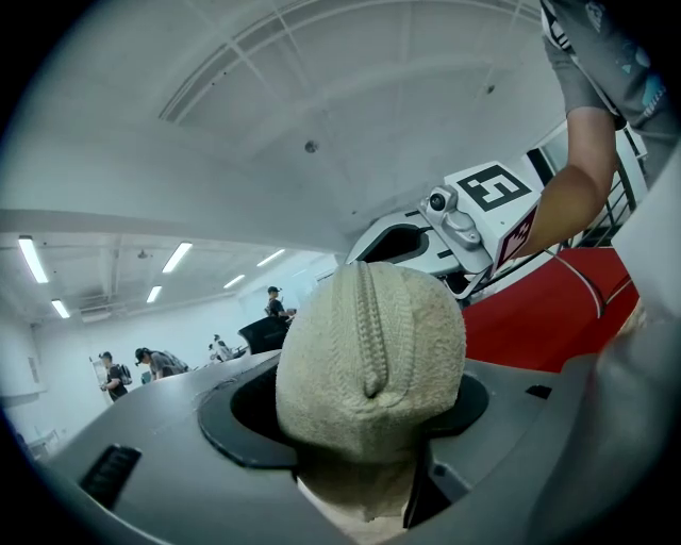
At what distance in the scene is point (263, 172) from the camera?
2.397 metres

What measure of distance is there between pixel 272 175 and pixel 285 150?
0.559 m

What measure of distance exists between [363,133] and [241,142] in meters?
2.293

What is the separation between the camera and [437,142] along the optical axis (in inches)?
134.65

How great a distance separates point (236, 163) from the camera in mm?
1835

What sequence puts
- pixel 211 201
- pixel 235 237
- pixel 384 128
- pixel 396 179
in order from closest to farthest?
pixel 211 201 → pixel 235 237 → pixel 384 128 → pixel 396 179

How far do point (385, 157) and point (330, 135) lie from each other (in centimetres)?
177.9

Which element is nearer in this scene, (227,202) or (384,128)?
(227,202)

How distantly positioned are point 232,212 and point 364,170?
3355 millimetres

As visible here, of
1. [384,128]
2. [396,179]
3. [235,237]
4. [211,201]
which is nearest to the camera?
[211,201]

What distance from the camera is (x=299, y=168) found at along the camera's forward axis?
2790mm

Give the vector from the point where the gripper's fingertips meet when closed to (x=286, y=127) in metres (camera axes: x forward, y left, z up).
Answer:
(1.769, 0.915, 2.241)

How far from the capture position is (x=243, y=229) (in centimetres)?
185.9

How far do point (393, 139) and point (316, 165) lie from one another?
1929 mm

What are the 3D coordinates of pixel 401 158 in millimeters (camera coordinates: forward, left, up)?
(3762, -1513, 3100)

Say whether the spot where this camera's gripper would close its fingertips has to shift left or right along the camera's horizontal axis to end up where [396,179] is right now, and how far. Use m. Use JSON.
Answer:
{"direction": "right", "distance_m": 1.569}

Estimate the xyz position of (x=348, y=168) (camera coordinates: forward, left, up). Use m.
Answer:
(3.465, -0.048, 2.442)

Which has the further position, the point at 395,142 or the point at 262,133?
the point at 395,142

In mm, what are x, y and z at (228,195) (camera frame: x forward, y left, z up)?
(1669, 1505, 963)

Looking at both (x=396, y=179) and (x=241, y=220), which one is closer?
(x=241, y=220)

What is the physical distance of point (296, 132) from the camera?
2057 mm

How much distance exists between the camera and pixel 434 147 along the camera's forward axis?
141.64 inches

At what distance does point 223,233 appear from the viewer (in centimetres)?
155.5

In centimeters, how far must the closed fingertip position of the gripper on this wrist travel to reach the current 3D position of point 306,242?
365.0

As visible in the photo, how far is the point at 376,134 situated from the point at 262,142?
2315 millimetres

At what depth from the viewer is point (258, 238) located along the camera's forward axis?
212.6 centimetres
